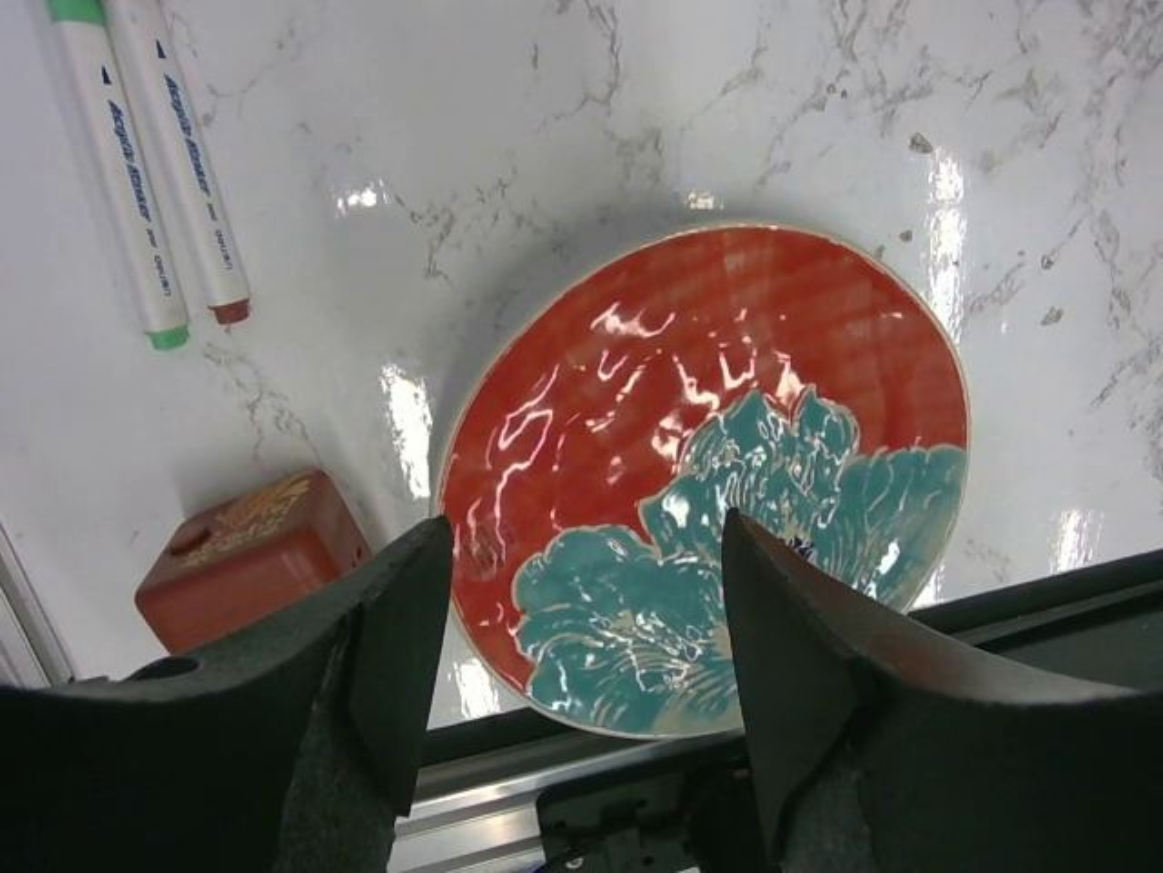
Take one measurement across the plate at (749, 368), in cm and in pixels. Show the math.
True size ≈ 21.1 cm
Edge pixels: (467, 637), (929, 314)
Apparent size = √((929 − 467)² + (637 − 314)²) = 564 px
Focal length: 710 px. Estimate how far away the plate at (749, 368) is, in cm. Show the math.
Distance from the camera = focal length × true size ÷ apparent size = 710 × 21.1 ÷ 564 = 26.6 cm
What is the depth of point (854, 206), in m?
0.271
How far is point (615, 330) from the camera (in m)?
0.247
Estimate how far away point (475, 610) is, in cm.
26.8
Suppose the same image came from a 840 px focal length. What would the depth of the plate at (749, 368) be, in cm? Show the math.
Distance from the camera = focal length × true size ÷ apparent size = 840 × 21.1 ÷ 564 = 31.4 cm
